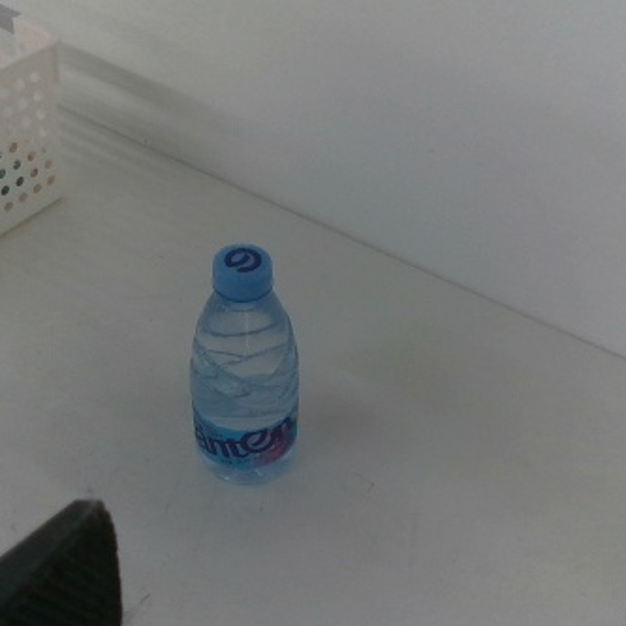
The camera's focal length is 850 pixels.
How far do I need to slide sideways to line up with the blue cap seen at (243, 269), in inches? Something like 2.1 inches left.
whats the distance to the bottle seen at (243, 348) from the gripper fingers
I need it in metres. It's 0.350 metres.
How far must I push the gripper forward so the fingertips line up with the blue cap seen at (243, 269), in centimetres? 32.6 centimetres ahead.
